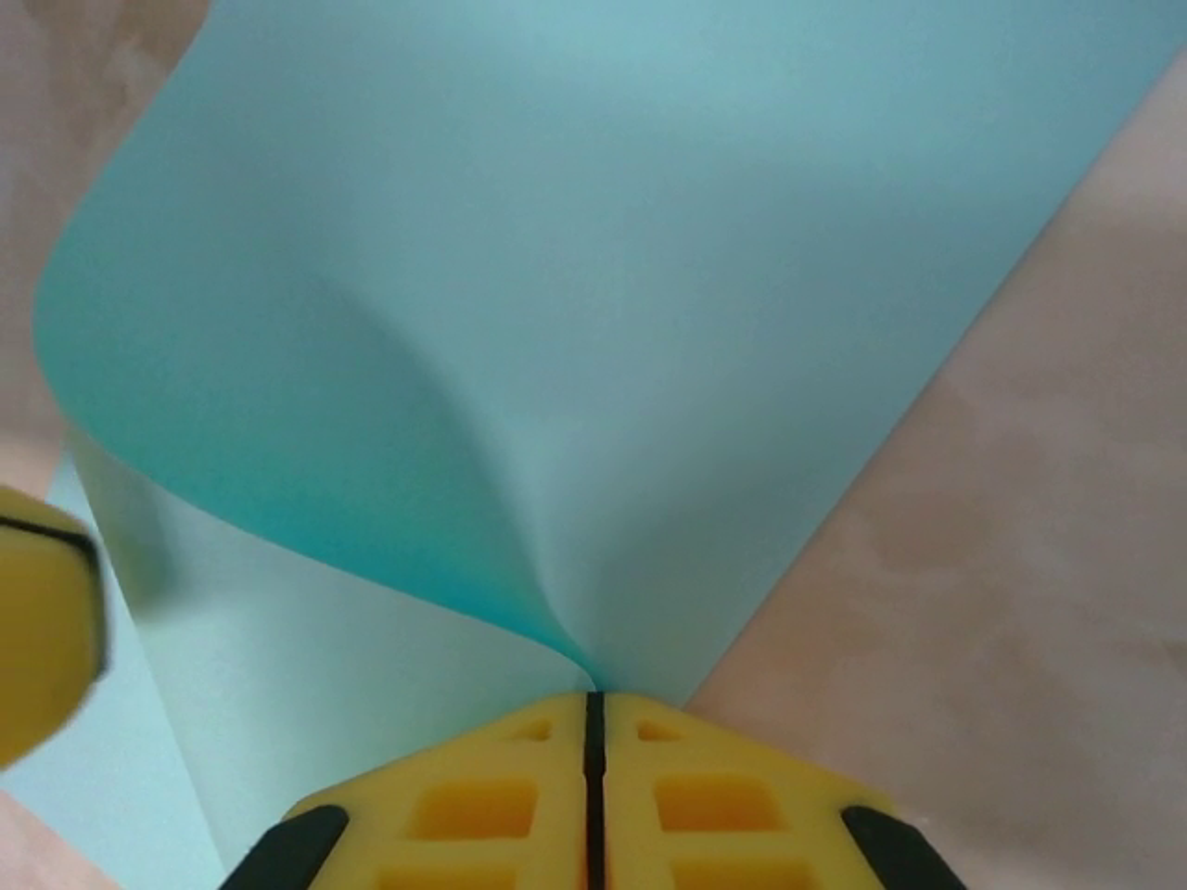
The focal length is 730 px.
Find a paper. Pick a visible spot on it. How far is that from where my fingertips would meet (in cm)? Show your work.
Where the fingertips would meet: at (598, 728), depth ≈ 9.3 cm
Paper: at (522, 310), depth ≈ 8.6 cm
Forward = object depth − fingertip depth = 8.6 − 9.3 = -0.7 cm
Right of the fingertips ≈ -0.9 cm
Down from the fingertips ≈ -5.2 cm
Straight-line distance = √(forward² + right² + down²) = √((-0.7)² + (-0.9)² + (-5.2)²) = 5.3 cm
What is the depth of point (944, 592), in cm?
8.0
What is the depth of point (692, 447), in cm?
8.4
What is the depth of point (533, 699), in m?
0.10
